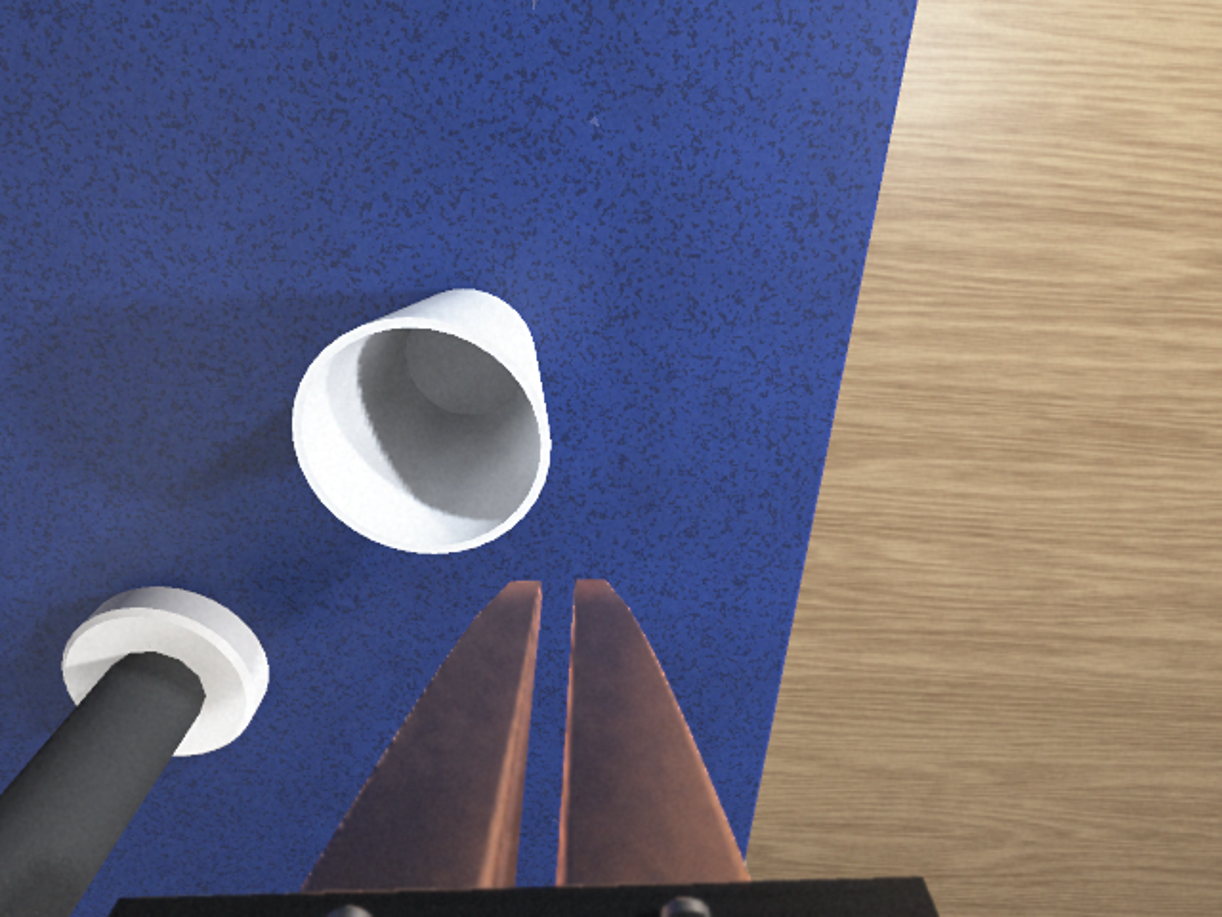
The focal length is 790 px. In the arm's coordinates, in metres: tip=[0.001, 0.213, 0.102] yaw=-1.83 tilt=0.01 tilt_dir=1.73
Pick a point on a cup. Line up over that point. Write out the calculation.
Cup: pixel (426, 425)
Where the gripper would land: (582, 332)
Error right in the picture: about -0.063 m
Error up in the picture: about -0.031 m
Picture right, in the arm's axes = (cos(yaw), sin(yaw)) = (cos(-1.83), sin(-1.83)) = (-0.256, -0.967)
Picture up, in the arm's axes = (-sin(yaw), cos(yaw)) = (0.967, -0.256)
Move = error right * picture right + error up * picture up = -0.063 * (-0.256, -0.967) + (-0.031) * (0.967, -0.256) = (-0.014, 0.069) m
Target = tip + move = (0.001, 0.213) + (-0.014, 0.069) = (-0.013, 0.282) m
Length of the move = sqrt((-0.014)^2 + 0.069^2) = 0.070 m
Lined up already (within 0.02 m)? 0.070 >= 0.02, so no
